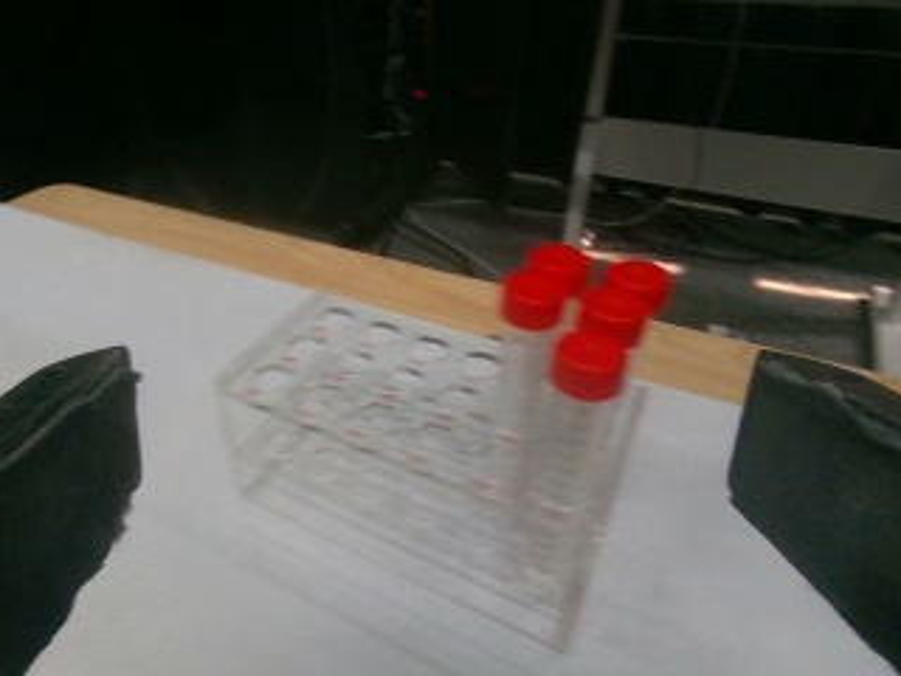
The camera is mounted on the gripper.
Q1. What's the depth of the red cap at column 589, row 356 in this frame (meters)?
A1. 0.167 metres

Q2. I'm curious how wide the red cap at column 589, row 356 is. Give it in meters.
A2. 0.017 metres

